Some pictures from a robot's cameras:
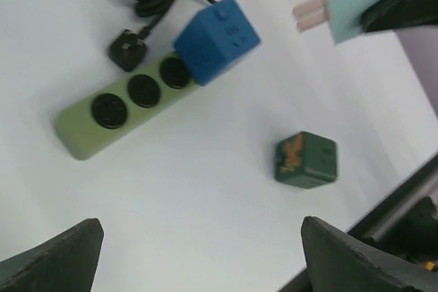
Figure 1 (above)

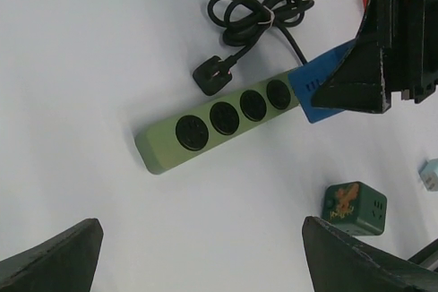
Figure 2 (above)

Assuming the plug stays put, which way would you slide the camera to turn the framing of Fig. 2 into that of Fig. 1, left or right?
right

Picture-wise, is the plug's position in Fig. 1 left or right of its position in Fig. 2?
left

